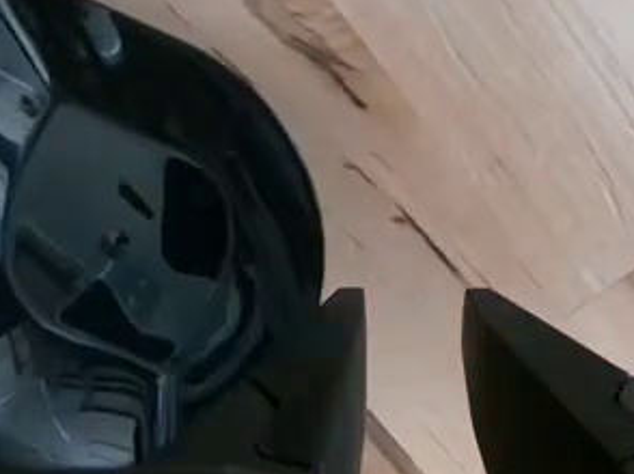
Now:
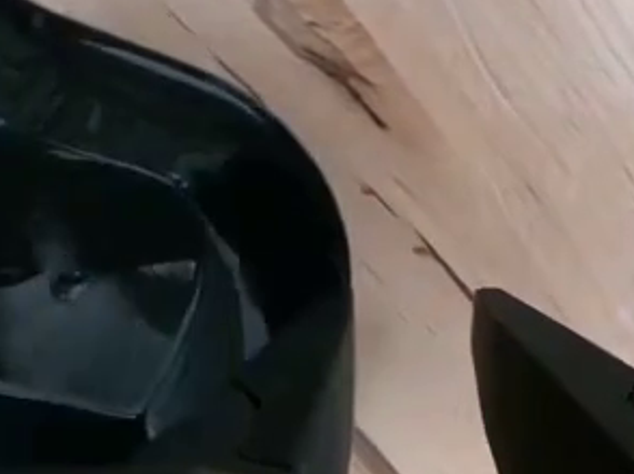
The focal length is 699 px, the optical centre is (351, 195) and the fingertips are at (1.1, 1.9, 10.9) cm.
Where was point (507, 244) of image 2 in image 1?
[479, 213]
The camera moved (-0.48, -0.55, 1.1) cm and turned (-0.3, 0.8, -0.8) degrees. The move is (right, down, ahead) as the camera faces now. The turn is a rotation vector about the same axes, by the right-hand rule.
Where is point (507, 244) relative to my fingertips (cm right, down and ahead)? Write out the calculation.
Match in image 1: (479, 213)
Lens distortion: small
Corrected for the turn = (479, 213) rotated by (0.3, -0.8, 0.8) degrees = (469, 211)
Disparity in x = 469 - 507 = -38 px
Pixels from centre = 469 - 351 = 118 px
Depth = (focal length × move right - pixels from centre × move ahead) / disparity = (699 × (-0.48) - 118 × 1.1) / (-38) = (-335.52 - 129.8) / (-38) = -465.32 / (-38) = 12.2 cm
Right of the camera = (x - centre x) × depth / focal length = (507 - 351) × 12.2 / 699 = 2.7 cm
Down from the camera = (y - centre y) × depth / focal length = (244 - 195) × 12.2 / 699 = 0.9 cm
Offset = (right, down, depth) - fingertips = (2.7, 0.9, 12.2) - (1.1, 1.9, 10.9) = (1.6, -1.0, 1.3) cm
Between the fingers? no
